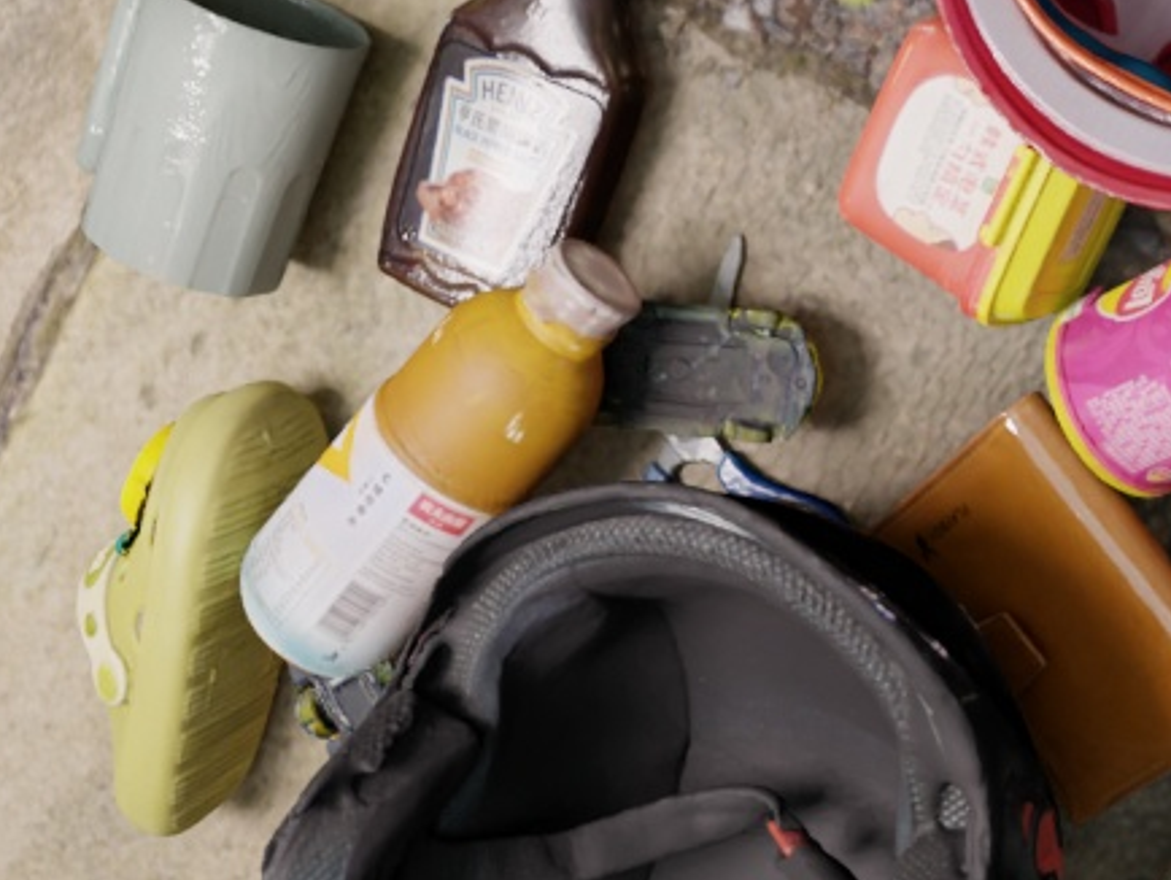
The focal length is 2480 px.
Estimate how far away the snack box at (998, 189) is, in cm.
82.9
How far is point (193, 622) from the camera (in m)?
0.92
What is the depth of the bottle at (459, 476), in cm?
88.3
